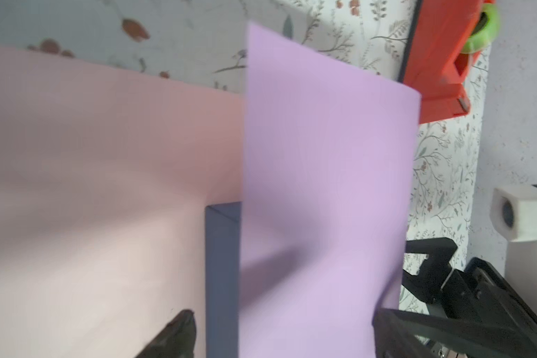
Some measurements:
**Question:** How far left or right should I steer the arm to line up with the green roll, in millimeters? Roughly is fine.
**Answer:** right by 204mm

**Question:** In the eye-in-hand camera, how far vertically is the green roll from the gripper's approach line, in millimeters? Roughly is fine.
**Answer:** up by 111mm

**Question:** What is the depth gap between the gripper fingertips and the green roll, along the approach direction only, in millimeters? Roughly is fine.
**Answer:** 233mm

